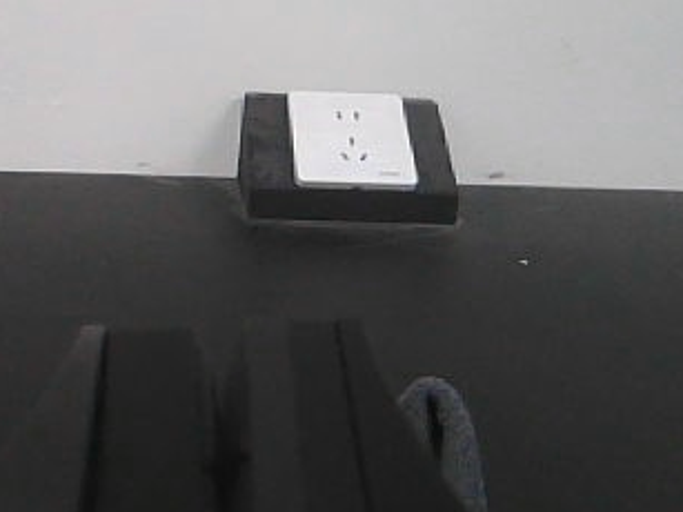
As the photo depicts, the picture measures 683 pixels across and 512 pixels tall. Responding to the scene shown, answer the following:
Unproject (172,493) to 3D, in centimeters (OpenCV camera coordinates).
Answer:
(-1.4, 2.0, 9.3)

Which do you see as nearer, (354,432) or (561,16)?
(354,432)

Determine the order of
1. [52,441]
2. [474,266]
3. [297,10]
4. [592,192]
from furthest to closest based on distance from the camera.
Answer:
[592,192] > [297,10] > [474,266] > [52,441]

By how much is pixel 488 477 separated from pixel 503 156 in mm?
414

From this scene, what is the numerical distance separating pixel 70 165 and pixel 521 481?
1.464 feet

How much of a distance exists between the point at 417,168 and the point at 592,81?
0.174m

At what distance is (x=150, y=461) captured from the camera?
9.7cm

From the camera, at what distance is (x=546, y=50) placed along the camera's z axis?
84.4 centimetres

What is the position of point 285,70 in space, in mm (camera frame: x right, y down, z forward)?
(-41, -139, 813)

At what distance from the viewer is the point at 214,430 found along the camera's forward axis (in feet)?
0.336

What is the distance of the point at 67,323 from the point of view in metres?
0.586

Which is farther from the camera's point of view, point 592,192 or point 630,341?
point 592,192

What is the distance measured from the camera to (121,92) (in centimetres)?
79.6

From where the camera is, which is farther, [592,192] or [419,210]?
[592,192]

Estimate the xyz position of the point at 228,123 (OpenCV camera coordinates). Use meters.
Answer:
(-0.085, -0.099, 0.821)

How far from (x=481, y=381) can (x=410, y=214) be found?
0.215m

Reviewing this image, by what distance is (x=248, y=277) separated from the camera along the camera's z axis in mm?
667

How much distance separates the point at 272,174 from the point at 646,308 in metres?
0.253

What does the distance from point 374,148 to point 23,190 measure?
25.4 cm

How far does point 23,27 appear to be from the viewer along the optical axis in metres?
0.764

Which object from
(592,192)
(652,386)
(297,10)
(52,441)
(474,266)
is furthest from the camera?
(592,192)

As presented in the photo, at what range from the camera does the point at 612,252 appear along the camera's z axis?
767 millimetres

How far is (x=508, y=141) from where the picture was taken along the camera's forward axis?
0.869m
